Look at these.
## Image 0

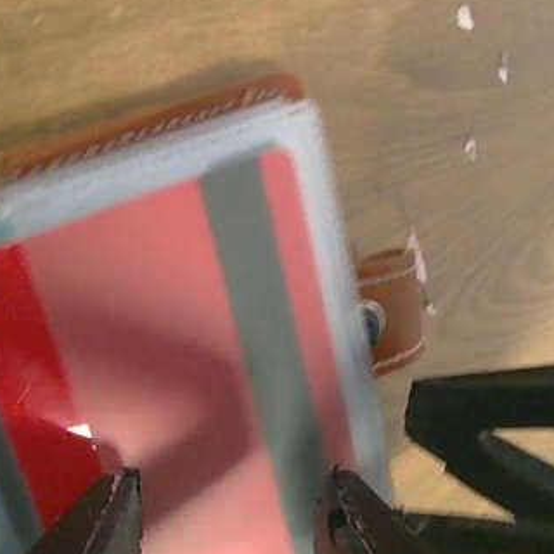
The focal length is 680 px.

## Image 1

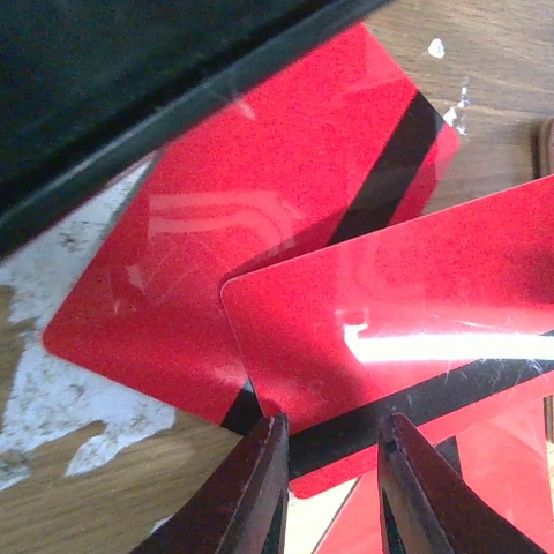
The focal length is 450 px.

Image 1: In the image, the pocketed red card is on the right.
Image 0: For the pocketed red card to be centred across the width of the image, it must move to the right.
